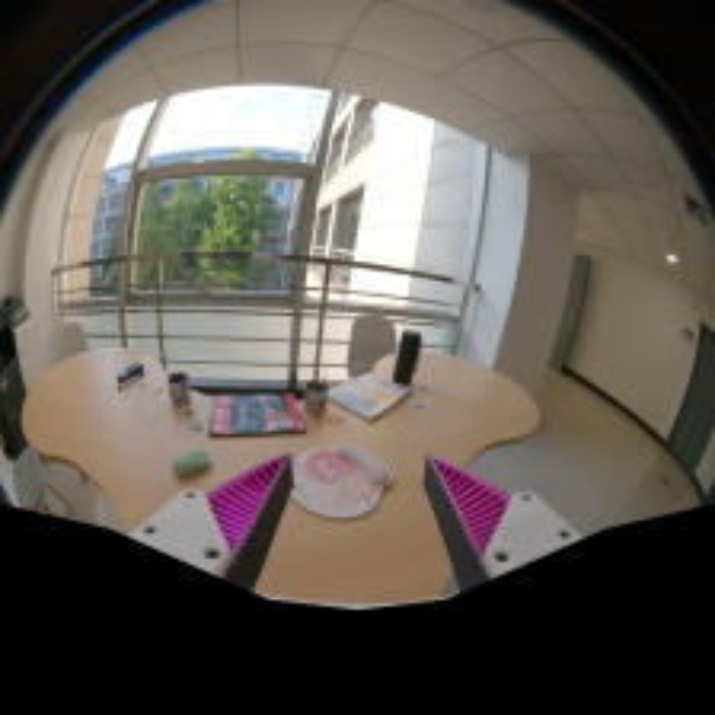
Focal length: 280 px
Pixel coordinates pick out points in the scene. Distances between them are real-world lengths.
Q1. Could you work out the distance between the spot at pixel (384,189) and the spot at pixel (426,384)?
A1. 2.594 meters

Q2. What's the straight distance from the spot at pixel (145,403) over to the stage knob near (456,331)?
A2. Stage knob not found

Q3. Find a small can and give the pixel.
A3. (180,391)

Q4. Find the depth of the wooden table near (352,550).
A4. 0.427 meters

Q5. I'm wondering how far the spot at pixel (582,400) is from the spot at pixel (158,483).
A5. 4.739 meters

